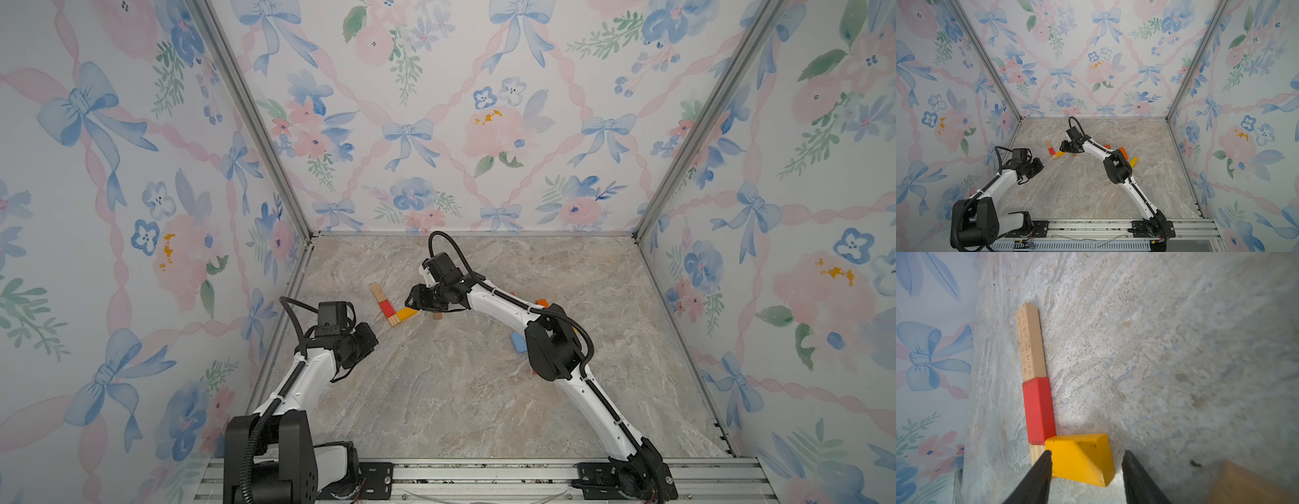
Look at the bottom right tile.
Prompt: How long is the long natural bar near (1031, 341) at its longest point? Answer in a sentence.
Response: Based on the photo, the length of the long natural bar near (1031, 341) is estimated at 7.4 centimetres.

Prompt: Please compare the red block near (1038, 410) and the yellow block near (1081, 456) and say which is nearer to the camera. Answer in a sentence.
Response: In this photo, of the red block near (1038, 410) and the yellow block near (1081, 456), the one closer to the camera is the yellow block.

